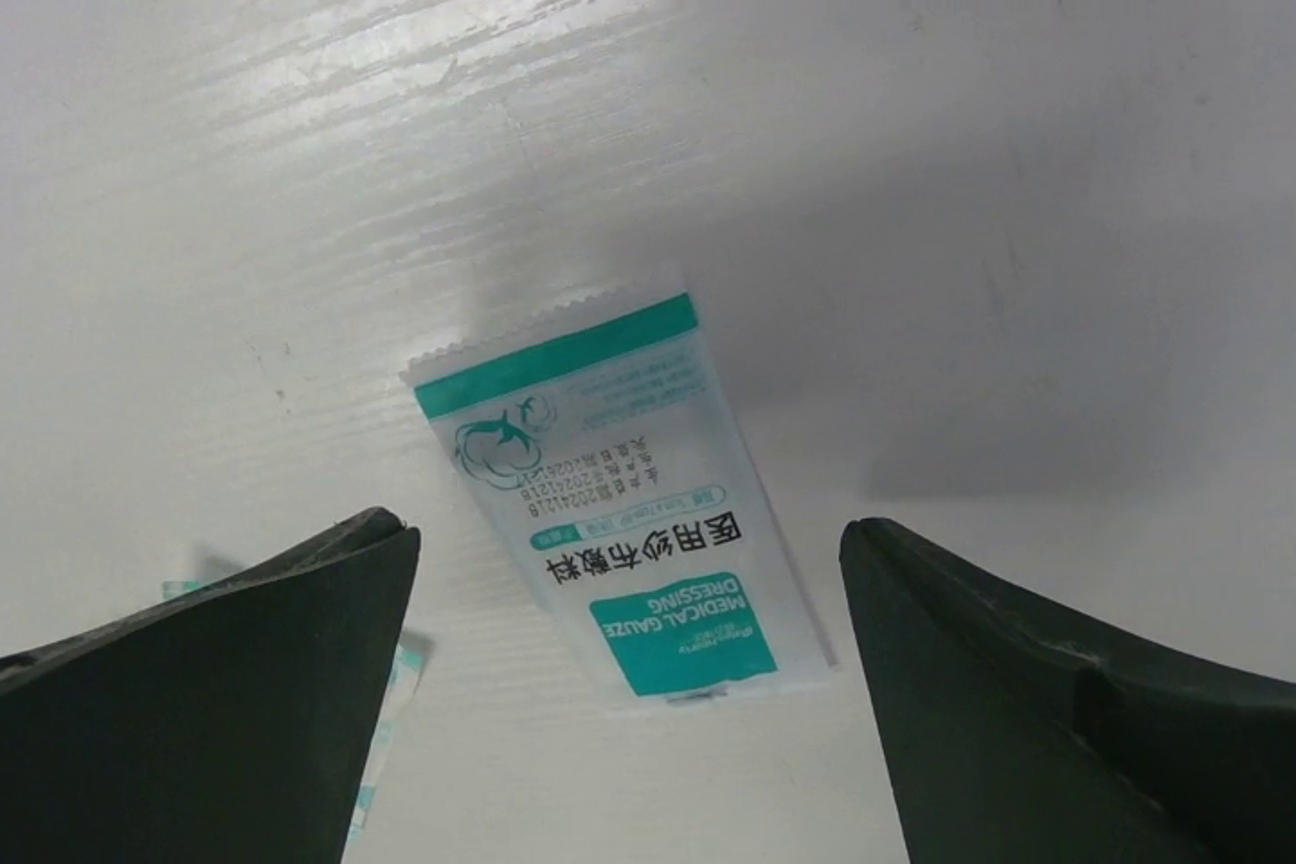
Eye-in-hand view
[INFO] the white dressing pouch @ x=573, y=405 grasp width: 2.3 inches
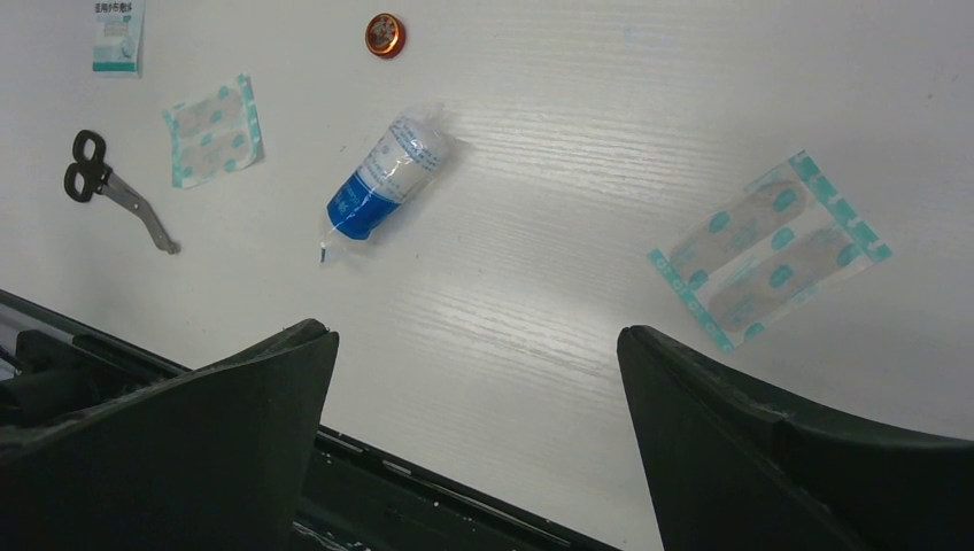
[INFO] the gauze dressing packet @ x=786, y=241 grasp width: 2.4 inches
